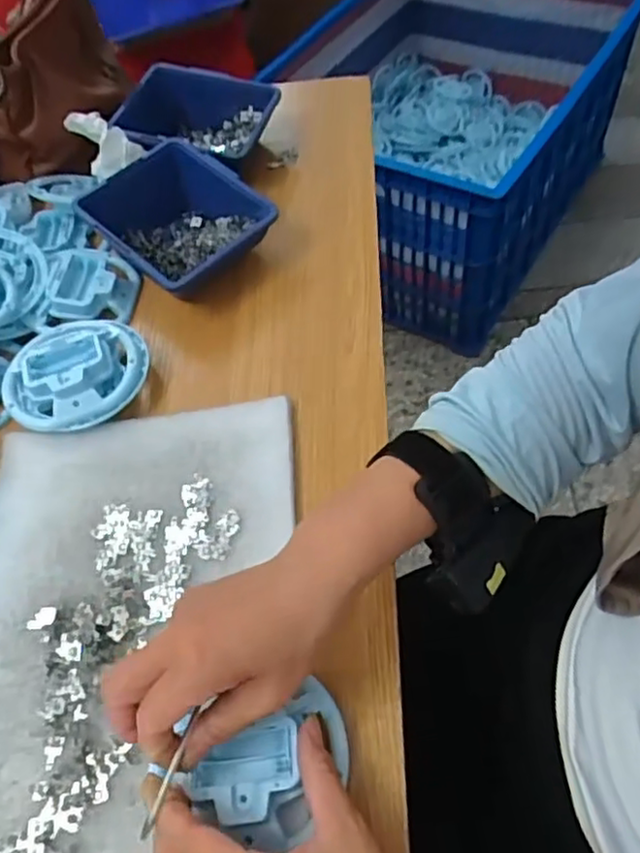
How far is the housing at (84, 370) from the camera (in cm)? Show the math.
Edges: (4, 374), (148, 374)
Actual span ≈ 11.0 cm
Apparent span = 148 - 4 = 144 px
Focal length ≈ 660 px
Depth = focal length × actual span / apparent span = 660 × 11.0 / 144 = 50.4 cm
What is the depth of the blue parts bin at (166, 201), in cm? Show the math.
Edges: (132, 163), (233, 264)
Actual span ≈ 12.5 cm
Apparent span = √((233 - 132)² + (264 - 163)²) = 143 px
Depth = focal length × actual span / apparent span = 660 × 12.5 / 143 = 57.7 cm
